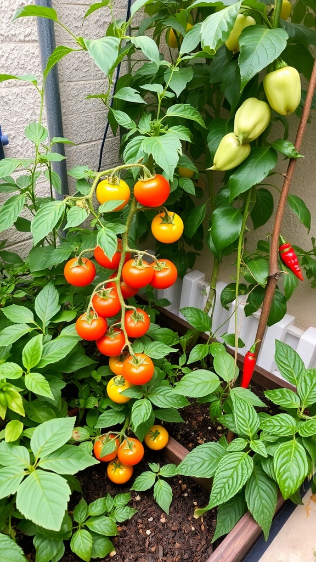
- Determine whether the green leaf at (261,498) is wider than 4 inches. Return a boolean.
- False
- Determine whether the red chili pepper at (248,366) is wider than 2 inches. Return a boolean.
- False
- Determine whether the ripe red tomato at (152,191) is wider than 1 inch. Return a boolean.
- True
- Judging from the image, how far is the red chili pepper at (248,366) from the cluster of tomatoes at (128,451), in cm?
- Around 22.1 centimetres.
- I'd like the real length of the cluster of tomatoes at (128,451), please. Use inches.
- Around 4.3 inches.
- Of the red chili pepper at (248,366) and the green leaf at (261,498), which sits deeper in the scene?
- The red chili pepper.
